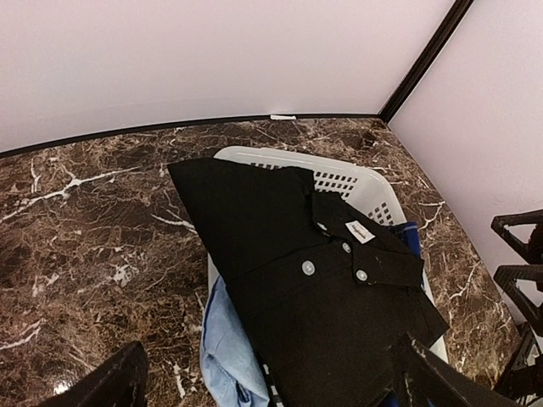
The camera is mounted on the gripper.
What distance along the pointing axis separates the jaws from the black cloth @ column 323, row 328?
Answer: 0.09 m
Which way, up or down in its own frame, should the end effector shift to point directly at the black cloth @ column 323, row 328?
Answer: down
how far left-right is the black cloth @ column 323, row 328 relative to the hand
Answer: 0.04 m right
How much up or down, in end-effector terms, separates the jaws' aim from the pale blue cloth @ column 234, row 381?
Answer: 0.11 m down
